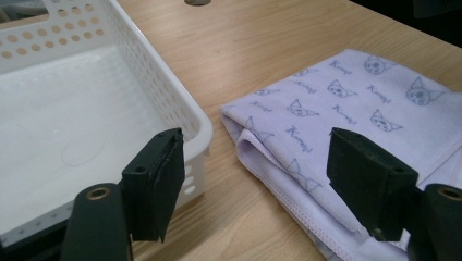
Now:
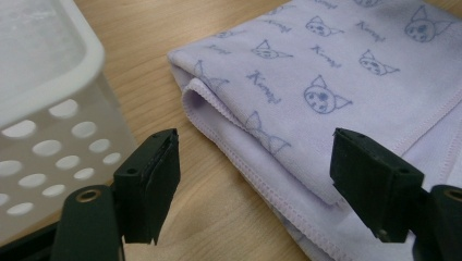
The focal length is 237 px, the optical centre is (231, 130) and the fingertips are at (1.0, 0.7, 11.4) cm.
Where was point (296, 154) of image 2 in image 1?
[326, 192]
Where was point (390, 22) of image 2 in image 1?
[394, 87]
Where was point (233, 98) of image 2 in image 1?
[278, 148]
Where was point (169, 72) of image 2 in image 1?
[219, 120]
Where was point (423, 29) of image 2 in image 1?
[420, 95]
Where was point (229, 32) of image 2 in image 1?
[266, 90]
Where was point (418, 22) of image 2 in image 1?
[417, 89]
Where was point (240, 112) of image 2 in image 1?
[283, 159]
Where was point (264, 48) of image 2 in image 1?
[296, 106]
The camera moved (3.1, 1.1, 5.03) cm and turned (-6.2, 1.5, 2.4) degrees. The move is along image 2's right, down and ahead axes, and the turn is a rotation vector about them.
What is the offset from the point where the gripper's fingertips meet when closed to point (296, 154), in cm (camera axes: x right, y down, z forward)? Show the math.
Match in image 1: (326, 192)
Lens distortion: small
With the camera's turn undone = (326, 192) rotated by (6.2, -1.5, -2.4) degrees = (319, 161)
Disparity in x = 319 - 296 = 23 px
Pixels from centre = 319 - 231 = 88 px
Depth = (focal length * move right - pixels from centre * move ahead) / disparity = (237 * 3.1 - 88 * 5.03) / 23 = (734.7 - 442.64) / 23 = 292.06 / 23 = 12.7 cm
Right of the camera = (x - centre x) * depth / focal length = (296 - 231) * 12.7 / 237 = 3.5 cm
Down from the camera = (y - centre y) * depth / focal length = (154 - 130) * 12.7 / 237 = 1.3 cm
Offset = (right, down, depth) - fingertips = (3.5, 1.3, 12.7) - (1.0, 0.7, 11.4) = (2.5, 0.6, 1.3) cm
Between the fingers? maybe
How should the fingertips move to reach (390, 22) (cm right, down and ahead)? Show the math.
Match in image 1: (394, 87)
Lens distortion: small
With the camera's turn undone = (394, 87) rotated by (6.2, -1.5, -2.4) degrees = (387, 54)
Disparity in y = 54 - 22 = 32 px
Pixels from centre = 54 - 130 = -76 px
Depth = (focal length * move down - pixels from centre * move ahead) / disparity = (237 * 1.1 - (-76) * 5.03) / 32 = (260.7 - (-382.28)) / 32 = 642.98 / 32 = 20.1 cm
Right of the camera: about 13.7 cm
Down from the camera: about -9.3 cm
Offset = (right, down, depth) - fingertips = (13.7, -9.3, 20.1) - (1.0, 0.7, 11.4) = (12.7, -10.0, 8.7) cm
Between the fingers? no
